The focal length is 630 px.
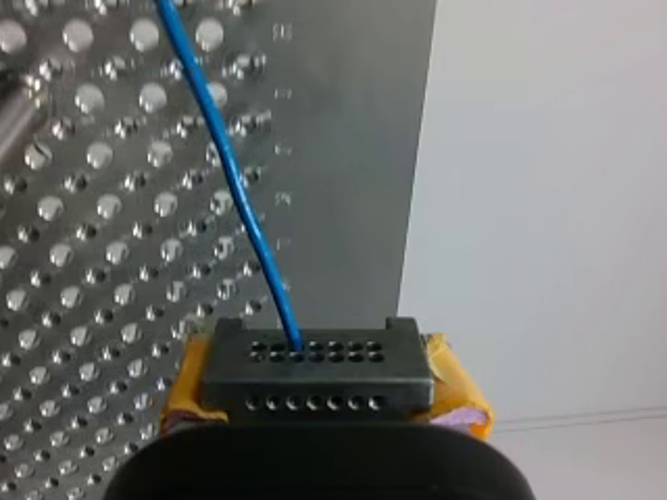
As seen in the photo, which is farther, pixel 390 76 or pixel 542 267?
pixel 542 267

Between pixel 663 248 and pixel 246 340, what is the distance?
3.845 ft

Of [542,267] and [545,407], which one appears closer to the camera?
[542,267]

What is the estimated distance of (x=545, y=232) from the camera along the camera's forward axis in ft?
3.495

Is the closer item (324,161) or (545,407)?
(324,161)

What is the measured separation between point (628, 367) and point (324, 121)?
1275 mm

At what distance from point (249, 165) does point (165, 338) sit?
0.086 metres

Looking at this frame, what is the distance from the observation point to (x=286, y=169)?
226mm

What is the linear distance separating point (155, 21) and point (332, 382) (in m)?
0.138

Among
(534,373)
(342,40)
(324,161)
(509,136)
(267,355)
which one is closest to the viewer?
(267,355)

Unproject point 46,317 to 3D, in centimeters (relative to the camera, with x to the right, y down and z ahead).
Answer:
(-11.5, 2.7, 24.7)

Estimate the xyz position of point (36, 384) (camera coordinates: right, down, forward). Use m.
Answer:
(-0.126, 0.057, 0.261)

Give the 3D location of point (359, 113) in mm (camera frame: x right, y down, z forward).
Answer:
(9, -47, 220)

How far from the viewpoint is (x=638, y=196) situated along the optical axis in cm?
105.2

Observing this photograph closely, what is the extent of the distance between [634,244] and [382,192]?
100.9 cm

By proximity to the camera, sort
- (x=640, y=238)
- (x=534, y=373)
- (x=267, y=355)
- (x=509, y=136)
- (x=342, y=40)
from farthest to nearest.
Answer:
1. (x=534, y=373)
2. (x=640, y=238)
3. (x=509, y=136)
4. (x=342, y=40)
5. (x=267, y=355)

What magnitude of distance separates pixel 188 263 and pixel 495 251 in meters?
0.894

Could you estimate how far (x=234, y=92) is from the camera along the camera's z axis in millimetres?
209

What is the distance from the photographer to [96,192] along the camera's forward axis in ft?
0.721

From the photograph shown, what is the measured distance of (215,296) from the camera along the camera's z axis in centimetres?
25.1

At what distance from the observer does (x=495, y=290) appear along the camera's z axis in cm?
113.3

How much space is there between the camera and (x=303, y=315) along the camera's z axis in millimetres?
263

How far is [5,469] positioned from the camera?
0.286 meters
